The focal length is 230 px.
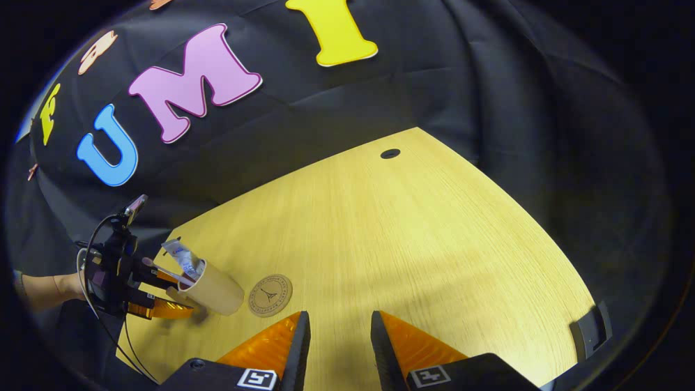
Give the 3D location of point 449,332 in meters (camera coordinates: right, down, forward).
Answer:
(0.113, 0.162, 0.179)

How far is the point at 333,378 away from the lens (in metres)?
0.17

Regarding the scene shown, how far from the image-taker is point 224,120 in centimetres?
53.8

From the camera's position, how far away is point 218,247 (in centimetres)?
50.6

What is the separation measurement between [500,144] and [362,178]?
40.6 centimetres

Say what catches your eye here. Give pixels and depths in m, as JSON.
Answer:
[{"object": "coaster", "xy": [270, 295], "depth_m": 0.315}, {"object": "cup", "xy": [215, 286], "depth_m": 0.285}]

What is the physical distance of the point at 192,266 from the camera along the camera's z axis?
280 mm

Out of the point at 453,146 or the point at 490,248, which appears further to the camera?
the point at 453,146

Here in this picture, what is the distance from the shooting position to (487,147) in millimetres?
543

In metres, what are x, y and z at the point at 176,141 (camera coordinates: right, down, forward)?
(-0.520, -0.210, 0.524)

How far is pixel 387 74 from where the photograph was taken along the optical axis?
52.6 cm

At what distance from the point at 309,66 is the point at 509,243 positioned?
1.975 feet

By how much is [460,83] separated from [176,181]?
38.58 inches

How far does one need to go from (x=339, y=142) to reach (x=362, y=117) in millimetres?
113

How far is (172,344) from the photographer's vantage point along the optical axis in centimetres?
25.8

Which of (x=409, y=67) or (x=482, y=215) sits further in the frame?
(x=409, y=67)

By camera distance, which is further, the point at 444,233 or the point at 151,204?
the point at 151,204

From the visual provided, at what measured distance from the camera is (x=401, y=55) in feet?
1.58
